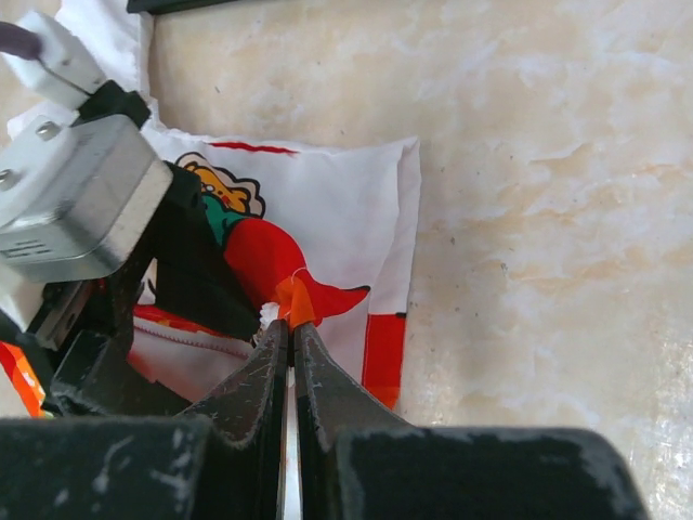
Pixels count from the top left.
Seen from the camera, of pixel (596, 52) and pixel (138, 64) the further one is pixel (138, 64).
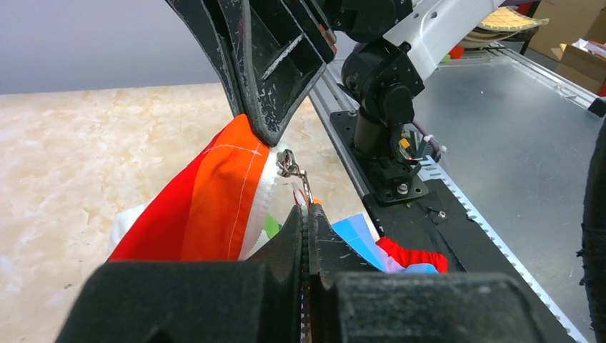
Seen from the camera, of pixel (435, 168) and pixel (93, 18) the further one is pixel (93, 18).
